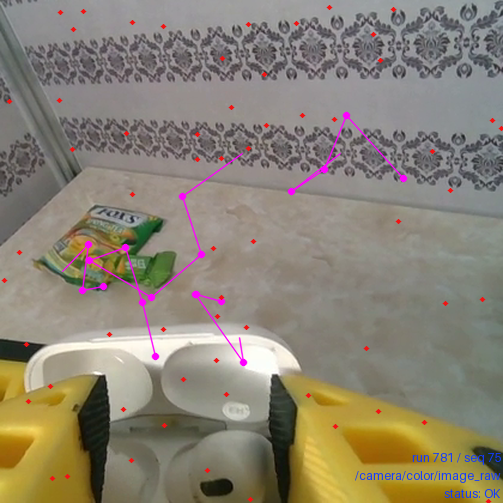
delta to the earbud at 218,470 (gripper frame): 1 cm to the right, 1 cm down, 1 cm back
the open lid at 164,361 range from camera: 10 cm
